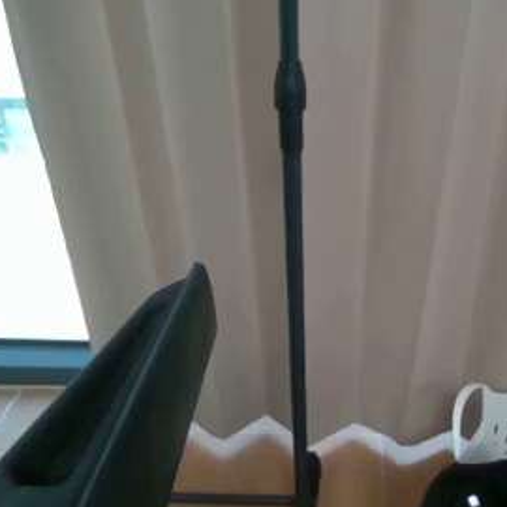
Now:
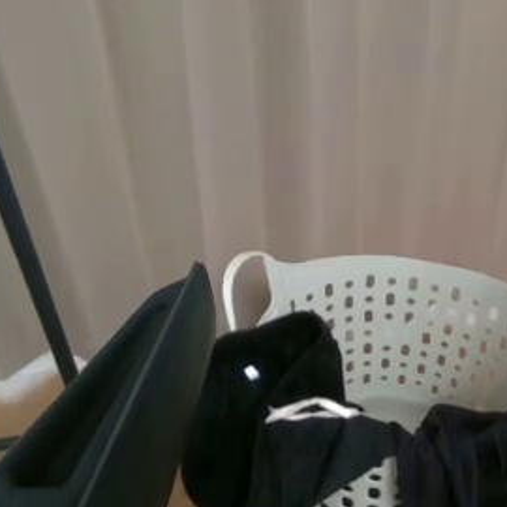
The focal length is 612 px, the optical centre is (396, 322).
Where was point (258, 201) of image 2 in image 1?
[469, 320]
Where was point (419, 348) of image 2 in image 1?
out of view
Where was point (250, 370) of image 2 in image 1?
[472, 499]
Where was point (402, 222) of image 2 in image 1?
out of view
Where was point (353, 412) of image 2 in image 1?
out of view
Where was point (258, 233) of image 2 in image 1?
[462, 346]
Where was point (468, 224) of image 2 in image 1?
out of view
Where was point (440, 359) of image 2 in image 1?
out of view
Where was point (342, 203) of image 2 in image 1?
out of view
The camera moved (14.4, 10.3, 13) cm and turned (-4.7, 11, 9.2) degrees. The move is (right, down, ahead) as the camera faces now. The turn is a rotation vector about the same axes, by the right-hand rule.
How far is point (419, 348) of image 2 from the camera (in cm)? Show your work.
In image 1: out of view, so can't triangulate
Estimated depth ≈ 104.3 cm
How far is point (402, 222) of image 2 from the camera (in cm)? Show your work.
In image 1: out of view, so can't triangulate
Estimated depth ≈ 115.3 cm
